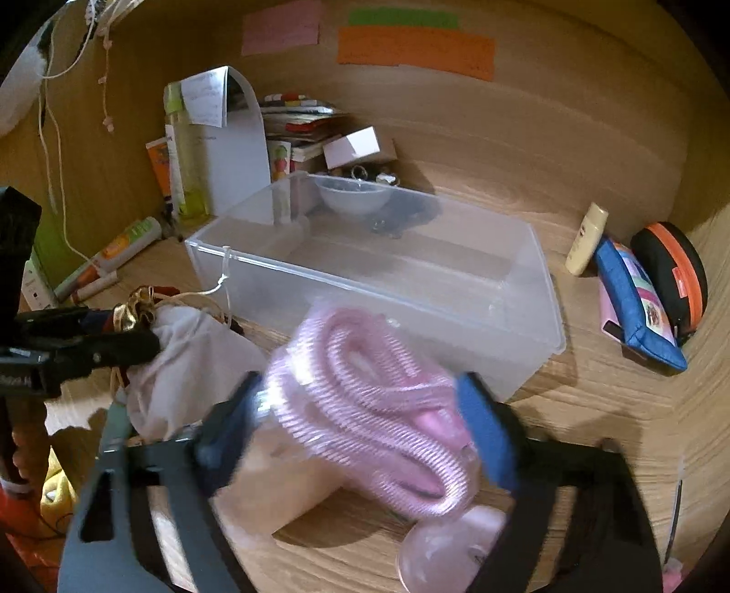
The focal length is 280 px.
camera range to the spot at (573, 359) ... 20.3 centimeters
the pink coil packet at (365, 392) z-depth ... 10.8 centimeters
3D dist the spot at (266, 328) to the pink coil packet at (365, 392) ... 13.4 centimeters
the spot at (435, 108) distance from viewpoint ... 28.8 centimeters
